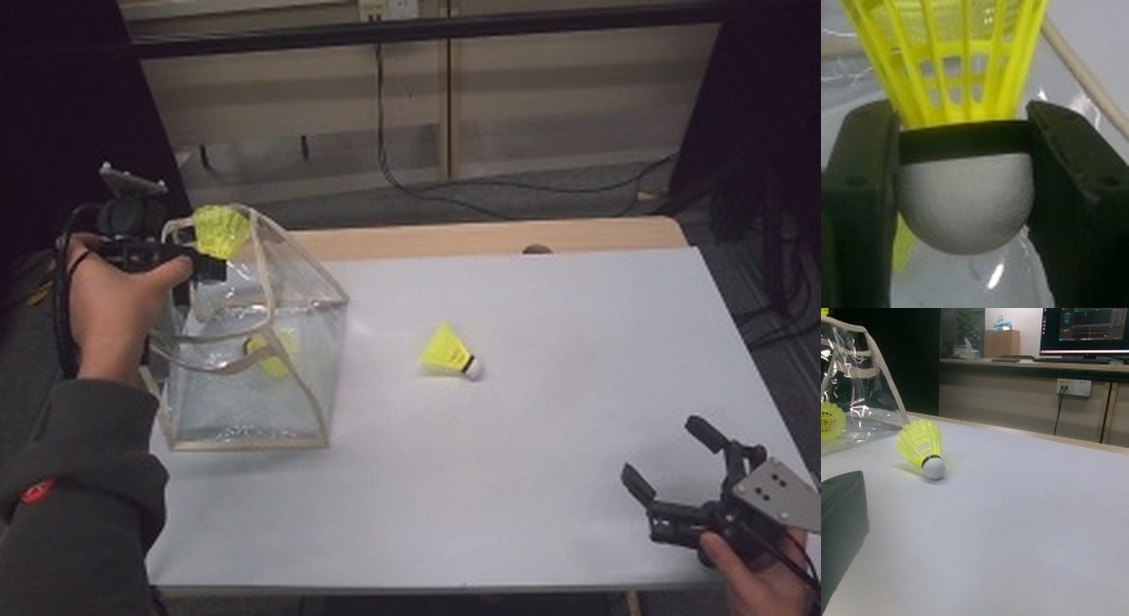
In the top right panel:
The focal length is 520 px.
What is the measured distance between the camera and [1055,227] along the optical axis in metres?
0.09

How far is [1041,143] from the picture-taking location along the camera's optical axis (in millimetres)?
94

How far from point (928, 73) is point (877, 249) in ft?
0.11

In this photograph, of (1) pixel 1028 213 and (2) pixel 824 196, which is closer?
(2) pixel 824 196

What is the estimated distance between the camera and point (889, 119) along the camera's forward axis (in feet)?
0.31

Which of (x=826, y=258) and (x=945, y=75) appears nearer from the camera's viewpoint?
(x=826, y=258)

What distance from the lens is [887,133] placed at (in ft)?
0.30

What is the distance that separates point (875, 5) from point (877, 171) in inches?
1.27

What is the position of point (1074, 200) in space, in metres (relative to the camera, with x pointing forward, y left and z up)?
(0.080, -0.014, -0.007)

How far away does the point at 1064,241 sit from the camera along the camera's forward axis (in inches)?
3.31

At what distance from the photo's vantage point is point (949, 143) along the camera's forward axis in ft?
0.30

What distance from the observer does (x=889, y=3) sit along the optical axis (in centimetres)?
8.8

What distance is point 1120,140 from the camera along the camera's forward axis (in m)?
0.38

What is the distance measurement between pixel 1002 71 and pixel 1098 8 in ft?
1.13

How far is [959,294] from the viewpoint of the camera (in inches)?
12.17

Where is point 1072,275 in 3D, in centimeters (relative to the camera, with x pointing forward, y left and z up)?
(8.2, -1.4, -1.8)

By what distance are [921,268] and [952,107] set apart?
0.23 metres

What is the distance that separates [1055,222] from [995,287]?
0.24 m

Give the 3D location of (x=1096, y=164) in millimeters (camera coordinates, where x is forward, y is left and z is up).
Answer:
(85, -19, -1)
